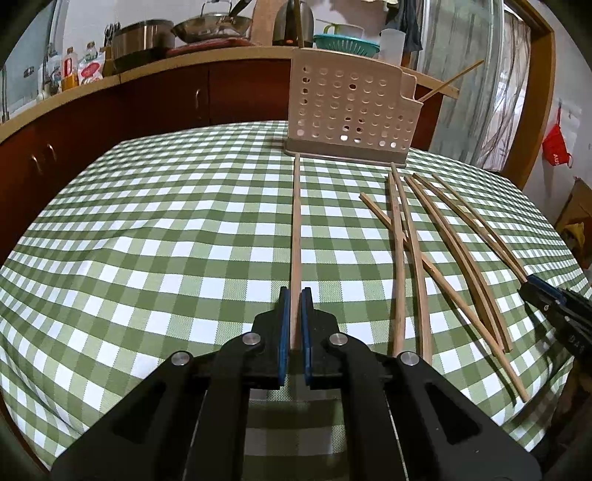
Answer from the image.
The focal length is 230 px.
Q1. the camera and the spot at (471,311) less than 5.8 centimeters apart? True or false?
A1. false

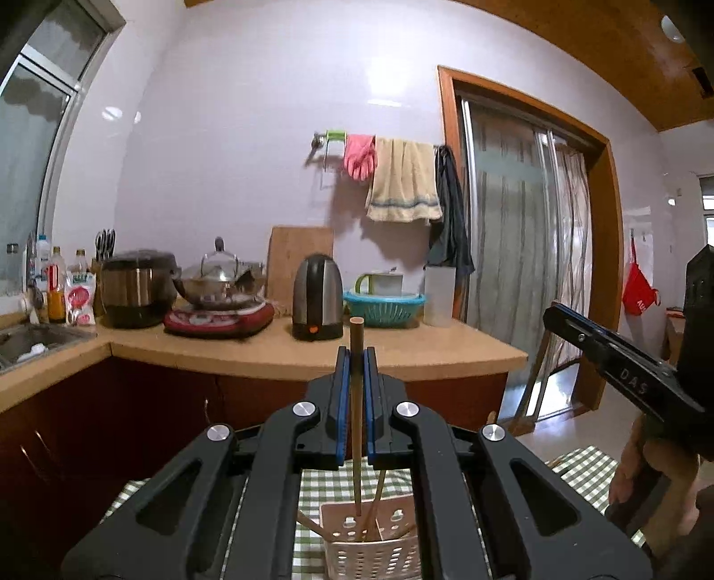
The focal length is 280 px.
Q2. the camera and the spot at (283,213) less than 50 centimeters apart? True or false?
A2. false

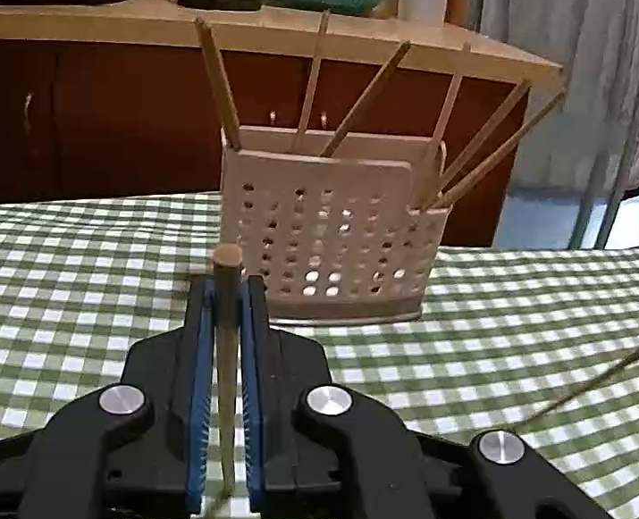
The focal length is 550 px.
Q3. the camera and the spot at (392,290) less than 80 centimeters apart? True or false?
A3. true

